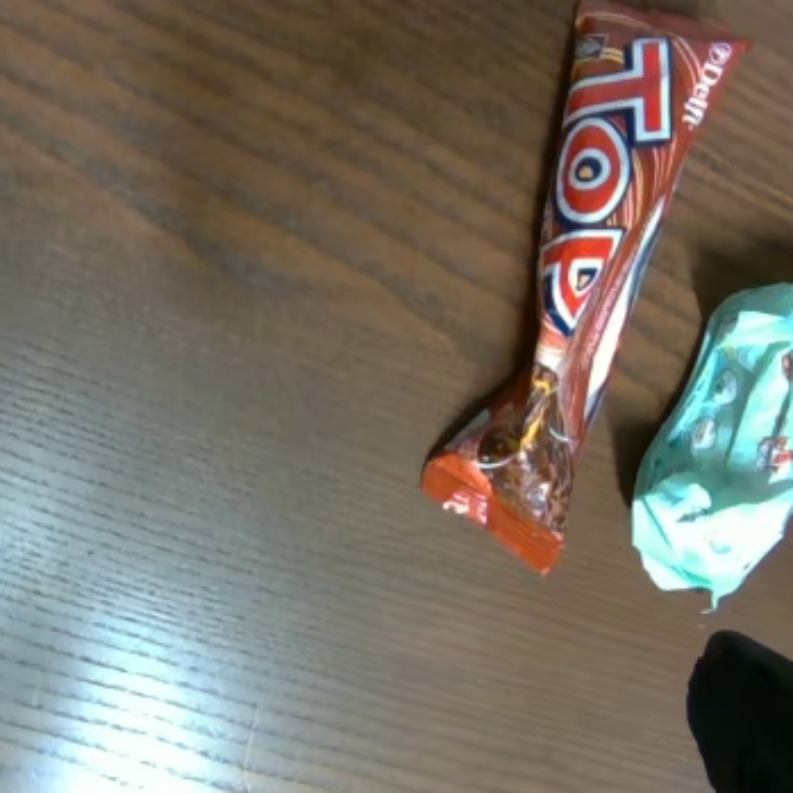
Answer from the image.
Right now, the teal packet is 19.7 centimeters from the gripper tips.
